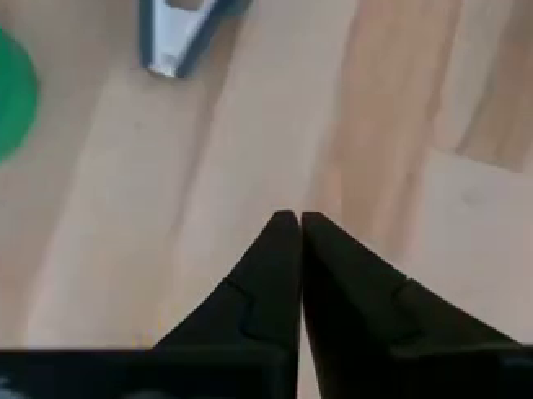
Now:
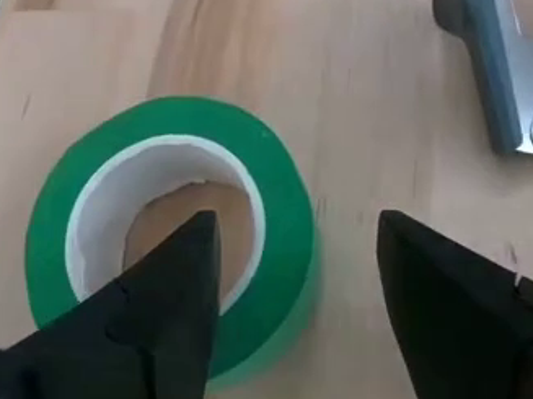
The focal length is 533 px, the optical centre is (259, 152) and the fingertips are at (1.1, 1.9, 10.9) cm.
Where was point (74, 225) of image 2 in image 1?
out of view
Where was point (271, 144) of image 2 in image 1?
[5, 43]
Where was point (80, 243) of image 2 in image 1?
out of view
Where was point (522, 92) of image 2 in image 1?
[161, 35]
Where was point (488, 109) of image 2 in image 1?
[143, 42]
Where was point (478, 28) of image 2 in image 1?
out of view
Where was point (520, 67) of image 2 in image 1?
[163, 21]
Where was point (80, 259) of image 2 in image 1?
out of view
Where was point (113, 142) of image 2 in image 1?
out of view
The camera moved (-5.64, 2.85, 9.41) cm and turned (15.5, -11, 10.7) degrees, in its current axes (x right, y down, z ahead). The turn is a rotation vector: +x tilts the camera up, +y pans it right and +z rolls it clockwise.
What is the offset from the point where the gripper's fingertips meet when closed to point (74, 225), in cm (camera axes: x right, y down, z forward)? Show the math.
Same point in image 1: out of view, so can't triangulate
Estimated depth ≈ 10.2 cm
Right of the camera = (x - centre x) * depth / focal length = (74 - 259) * 10.2 / 533 = -3.5 cm
Down from the camera = (y - centre y) * depth / focal length = (225 - 152) * 10.2 / 533 = 1.4 cm
Offset = (right, down, depth) - fingertips = (-3.5, 1.4, 10.2) - (1.1, 1.9, 10.9) = (-4.6, -0.5, -0.7) cm
Is that point where the fingertips would close? maybe
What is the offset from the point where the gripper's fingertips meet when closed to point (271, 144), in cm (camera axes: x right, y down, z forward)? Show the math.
Same point in image 1: (5, 43)
Lens distortion: small
Corrected for the turn = (5, 43) rotated by (-15.5, 11, -10.7) degrees = (121, 227)
Shift in x = 121 - 271 = -150 px
Pixels from centre = 121 - 259 = -138 px
Depth = (focal length * move right - pixels from centre * move ahead) / shift = (533 * (-5.64) - (-138) * 9.41) / (-150) = (-3006.12 - (-1298.58)) / (-150) = -1707.54 / (-150) = 11.4 cm
Right of the camera = (x - centre x) * depth / focal length = (271 - 259) * 11.4 / 533 = 0.3 cm
Down from the camera = (y - centre y) * depth / focal length = (144 - 152) * 11.4 / 533 = -0.2 cm
Offset = (right, down, depth) - fingertips = (0.3, -0.2, 11.4) - (1.1, 1.9, 10.9) = (-0.8, -2.1, 0.5) cm
Is that point where the fingertips would close? maybe
